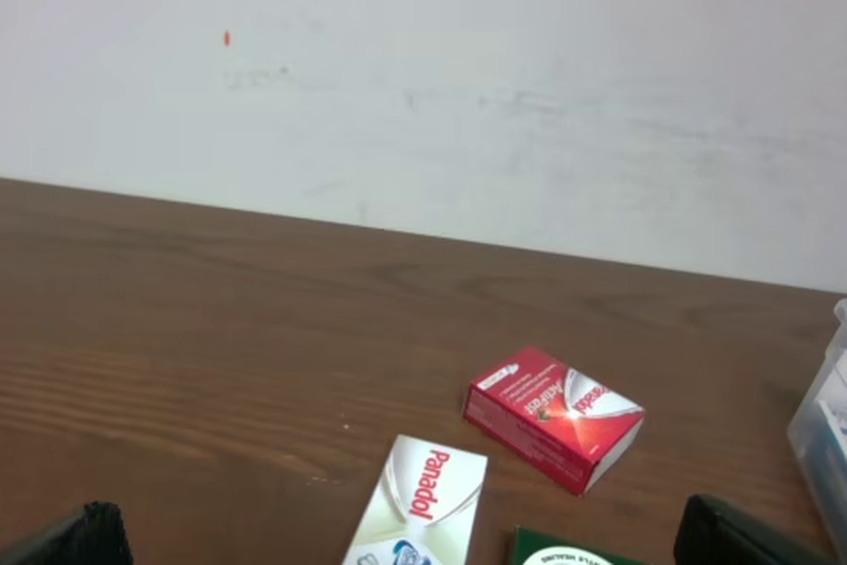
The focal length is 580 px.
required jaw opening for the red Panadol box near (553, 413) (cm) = 8.8
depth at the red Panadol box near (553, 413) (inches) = 13.4
